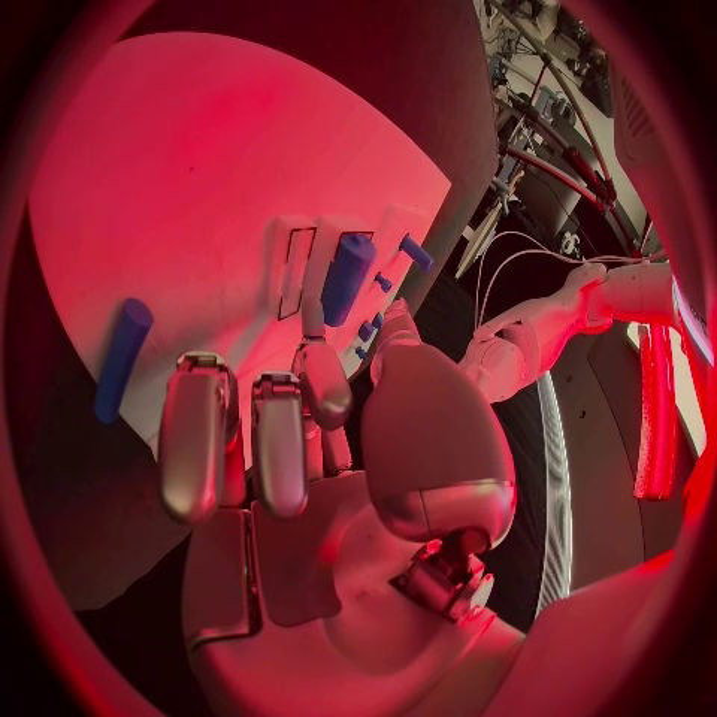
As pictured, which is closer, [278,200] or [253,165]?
[253,165]

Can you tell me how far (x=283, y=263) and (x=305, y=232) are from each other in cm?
1.9

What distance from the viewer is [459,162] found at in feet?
0.71

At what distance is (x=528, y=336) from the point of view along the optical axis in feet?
0.81

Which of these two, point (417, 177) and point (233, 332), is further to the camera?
point (417, 177)

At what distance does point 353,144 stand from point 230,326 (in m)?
0.12

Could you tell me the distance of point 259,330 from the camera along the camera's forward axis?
0.451 ft

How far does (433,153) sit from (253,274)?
20.6cm

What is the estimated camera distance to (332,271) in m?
0.13

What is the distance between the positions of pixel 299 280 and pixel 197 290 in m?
0.06

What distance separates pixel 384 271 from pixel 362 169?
12.9 cm

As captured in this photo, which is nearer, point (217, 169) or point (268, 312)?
point (217, 169)

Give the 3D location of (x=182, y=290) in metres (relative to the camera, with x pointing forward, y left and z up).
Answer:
(0.073, 0.080, 0.025)

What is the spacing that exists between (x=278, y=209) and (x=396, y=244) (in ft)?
0.53

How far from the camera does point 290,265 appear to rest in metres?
0.11

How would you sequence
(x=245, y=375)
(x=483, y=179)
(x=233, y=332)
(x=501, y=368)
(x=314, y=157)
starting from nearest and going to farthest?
(x=314, y=157)
(x=233, y=332)
(x=245, y=375)
(x=501, y=368)
(x=483, y=179)

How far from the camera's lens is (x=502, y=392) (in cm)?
25.4

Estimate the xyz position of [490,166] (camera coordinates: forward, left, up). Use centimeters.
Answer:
(34.3, -34.0, 38.0)

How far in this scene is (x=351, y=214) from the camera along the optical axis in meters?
0.14

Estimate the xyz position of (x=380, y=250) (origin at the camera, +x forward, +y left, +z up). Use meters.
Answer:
(0.194, -0.027, 0.088)

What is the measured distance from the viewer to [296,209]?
0.10m

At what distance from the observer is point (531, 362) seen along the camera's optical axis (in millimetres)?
242

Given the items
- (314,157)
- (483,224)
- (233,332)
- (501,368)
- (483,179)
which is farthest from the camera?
(483,224)
